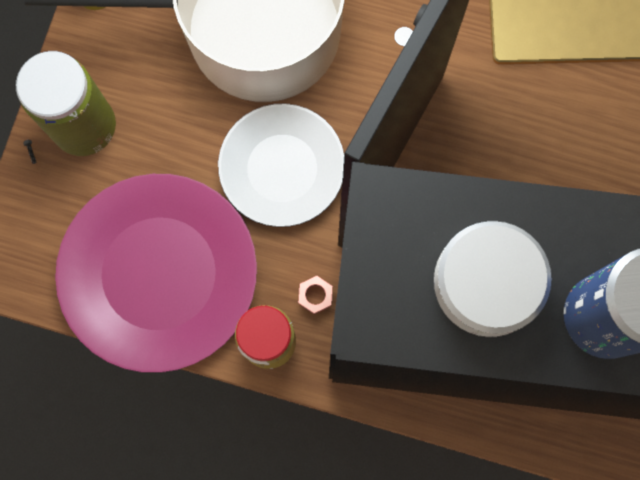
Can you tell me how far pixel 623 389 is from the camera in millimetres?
734

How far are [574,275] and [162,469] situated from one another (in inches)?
49.73

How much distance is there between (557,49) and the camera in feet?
3.953

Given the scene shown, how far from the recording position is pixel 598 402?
2.921 feet

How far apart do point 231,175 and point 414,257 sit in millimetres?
466

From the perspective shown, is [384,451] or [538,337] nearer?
[538,337]

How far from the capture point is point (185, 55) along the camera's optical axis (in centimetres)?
121.9

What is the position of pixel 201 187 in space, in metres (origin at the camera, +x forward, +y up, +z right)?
(1.165, 0.064, -0.144)

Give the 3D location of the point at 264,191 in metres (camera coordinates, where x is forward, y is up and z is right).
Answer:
(1.180, 0.060, -0.068)

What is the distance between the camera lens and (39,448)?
1.844 m

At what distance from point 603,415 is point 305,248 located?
0.405 metres

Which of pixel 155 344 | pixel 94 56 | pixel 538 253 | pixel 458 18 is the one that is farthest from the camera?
pixel 94 56

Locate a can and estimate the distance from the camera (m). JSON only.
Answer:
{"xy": [492, 279], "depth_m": 0.716}

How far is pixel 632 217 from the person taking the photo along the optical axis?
760 mm

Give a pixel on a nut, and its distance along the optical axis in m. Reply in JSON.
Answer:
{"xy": [314, 283], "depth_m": 1.142}

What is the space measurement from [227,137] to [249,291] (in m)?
0.192

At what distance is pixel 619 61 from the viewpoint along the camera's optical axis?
1211mm

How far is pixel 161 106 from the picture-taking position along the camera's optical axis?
1206 mm

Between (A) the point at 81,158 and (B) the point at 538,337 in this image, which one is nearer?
(B) the point at 538,337
